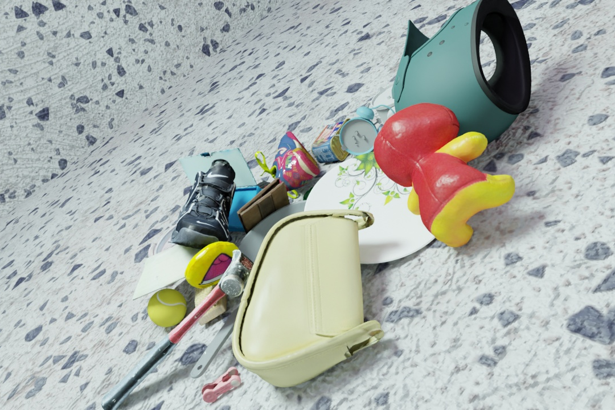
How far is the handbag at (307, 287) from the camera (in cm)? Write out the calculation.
Edges: (302, 212), (301, 383)
Actual size ≈ 22.4 cm
Size in pixels = √((302 - 301)² + (383 - 212)²) = 171 px
Focal length ≈ 520 px
Distance from the camera = focal length × actual size / size in pixels = 520 × 22.4 / 171 = 68.1 cm
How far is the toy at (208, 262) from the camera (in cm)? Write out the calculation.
Edges: (224, 241), (193, 287)
Actual size ≈ 8.7 cm
Size in pixels = √((224 - 193)² + (287 - 241)²) = 55 px
Distance from the camera = focal length × actual size / size in pixels = 520 × 8.7 / 55 = 82.3 cm
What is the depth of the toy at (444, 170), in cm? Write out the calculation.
Edges: (378, 132), (472, 235)
Actual size ≈ 18.8 cm
Size in pixels = √((472 - 378)² + (235 - 132)²) = 139 px
Distance from the camera = focal length × actual size / size in pixels = 520 × 18.8 / 139 = 70.3 cm
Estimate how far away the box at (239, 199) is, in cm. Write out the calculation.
Edges: (201, 153), (243, 231)
Actual size ≈ 18.5 cm
Size in pixels = √((243 - 201)² + (231 - 153)²) = 89 px
Distance from the camera = focal length × actual size / size in pixels = 520 × 18.5 / 89 = 108.1 cm
